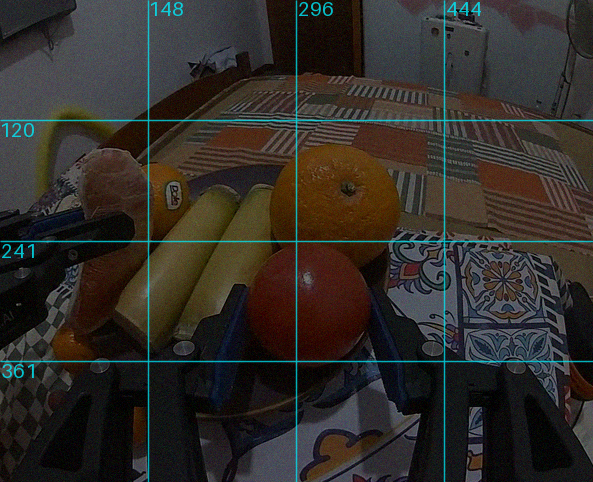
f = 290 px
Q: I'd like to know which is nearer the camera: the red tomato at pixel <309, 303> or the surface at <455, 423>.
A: the surface at <455, 423>
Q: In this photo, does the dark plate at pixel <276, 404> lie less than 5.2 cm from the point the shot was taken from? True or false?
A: false
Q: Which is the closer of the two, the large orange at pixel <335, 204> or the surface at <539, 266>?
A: the large orange at pixel <335, 204>
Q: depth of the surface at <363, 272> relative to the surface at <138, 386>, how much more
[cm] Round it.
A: 9 cm
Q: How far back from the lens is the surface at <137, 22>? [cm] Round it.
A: 105 cm
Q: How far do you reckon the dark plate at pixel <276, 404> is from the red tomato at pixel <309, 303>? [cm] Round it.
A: 5 cm
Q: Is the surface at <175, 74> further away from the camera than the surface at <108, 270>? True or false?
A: true
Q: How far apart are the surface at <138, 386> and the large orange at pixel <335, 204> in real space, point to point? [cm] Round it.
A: 10 cm
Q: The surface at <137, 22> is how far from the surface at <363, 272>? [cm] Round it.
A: 173 cm
